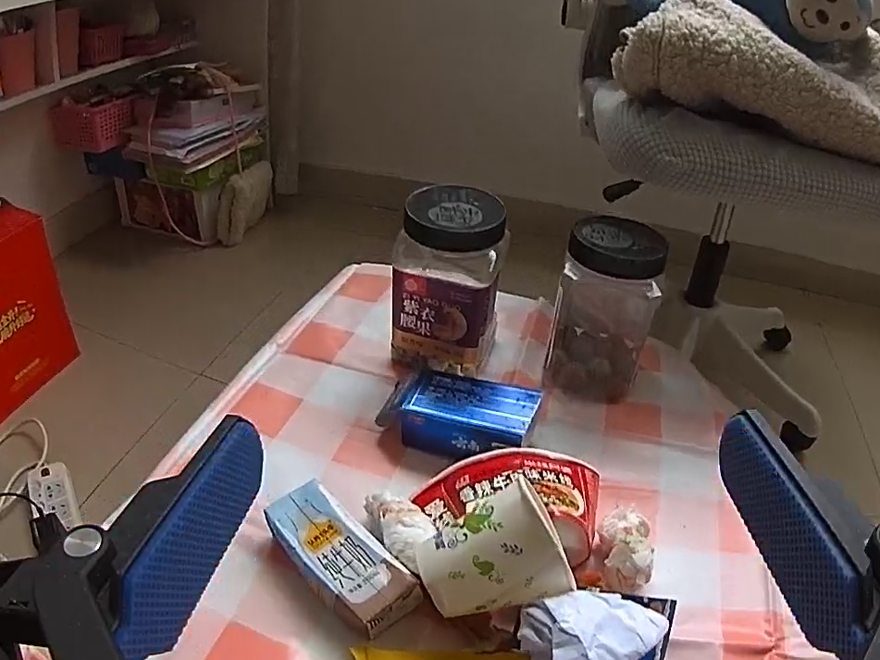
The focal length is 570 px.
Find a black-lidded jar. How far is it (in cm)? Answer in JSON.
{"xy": [454, 229], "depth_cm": 48.6}
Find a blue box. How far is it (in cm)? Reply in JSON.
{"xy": [454, 417], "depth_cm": 45.5}
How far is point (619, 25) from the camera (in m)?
0.803
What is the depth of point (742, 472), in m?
0.098
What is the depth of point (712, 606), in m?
0.348
